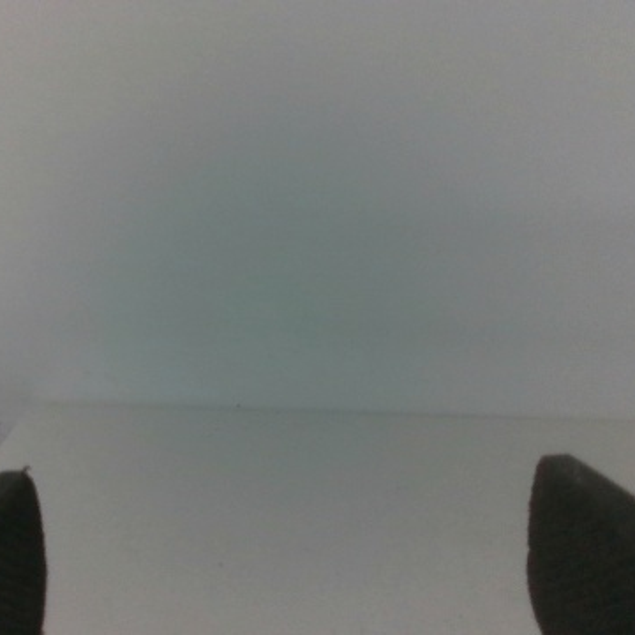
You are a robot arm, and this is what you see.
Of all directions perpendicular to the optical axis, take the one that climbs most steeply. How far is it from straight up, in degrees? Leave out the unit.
18

